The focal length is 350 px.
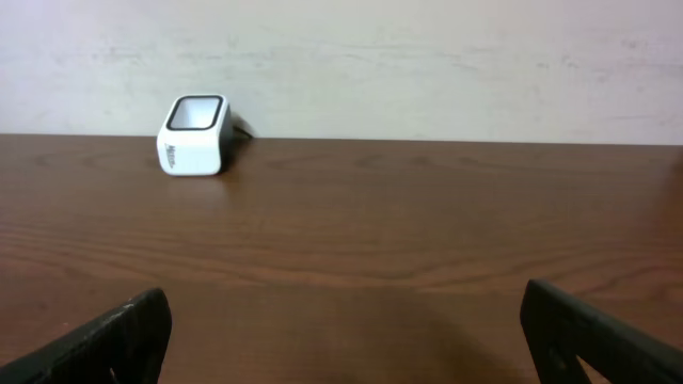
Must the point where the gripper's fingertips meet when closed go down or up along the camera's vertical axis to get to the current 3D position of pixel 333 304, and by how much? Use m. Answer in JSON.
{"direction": "down", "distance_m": 0.065}

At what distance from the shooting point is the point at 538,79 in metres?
0.542

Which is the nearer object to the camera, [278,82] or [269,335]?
[269,335]

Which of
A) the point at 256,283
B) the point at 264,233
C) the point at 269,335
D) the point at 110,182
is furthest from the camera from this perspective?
the point at 110,182

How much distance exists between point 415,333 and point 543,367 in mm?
204

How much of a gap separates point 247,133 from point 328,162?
183 millimetres

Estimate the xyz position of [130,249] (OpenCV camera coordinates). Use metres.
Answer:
(-0.223, 0.063, 0.369)

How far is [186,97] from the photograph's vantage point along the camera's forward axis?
0.539 meters

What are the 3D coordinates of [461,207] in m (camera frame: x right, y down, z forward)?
(0.152, 0.021, 0.427)

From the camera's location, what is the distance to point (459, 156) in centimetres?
54.8

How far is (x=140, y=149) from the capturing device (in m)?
0.587

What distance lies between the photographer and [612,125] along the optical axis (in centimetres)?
57.0

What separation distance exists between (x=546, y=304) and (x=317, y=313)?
234 millimetres

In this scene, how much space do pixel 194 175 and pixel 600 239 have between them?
51.6 cm

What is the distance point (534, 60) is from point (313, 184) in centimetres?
38.9

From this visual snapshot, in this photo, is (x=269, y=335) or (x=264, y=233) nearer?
(x=269, y=335)

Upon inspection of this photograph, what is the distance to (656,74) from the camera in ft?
1.726

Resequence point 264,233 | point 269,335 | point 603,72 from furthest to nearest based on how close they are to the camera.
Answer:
point 603,72
point 264,233
point 269,335

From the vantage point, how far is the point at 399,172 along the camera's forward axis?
50.5 centimetres

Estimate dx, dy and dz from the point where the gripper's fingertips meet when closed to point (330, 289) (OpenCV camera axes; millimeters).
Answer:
(-7, 56, 223)

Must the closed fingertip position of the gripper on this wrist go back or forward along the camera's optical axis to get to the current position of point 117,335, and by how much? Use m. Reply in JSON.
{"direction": "back", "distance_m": 0.023}

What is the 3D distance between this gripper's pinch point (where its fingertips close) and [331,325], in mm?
205

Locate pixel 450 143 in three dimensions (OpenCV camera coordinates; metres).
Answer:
(0.193, -0.081, 0.593)

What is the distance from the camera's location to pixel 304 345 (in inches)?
10.62

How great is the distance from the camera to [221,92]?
58.7 centimetres

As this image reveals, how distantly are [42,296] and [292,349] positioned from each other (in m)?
0.242

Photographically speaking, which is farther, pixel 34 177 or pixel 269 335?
pixel 34 177
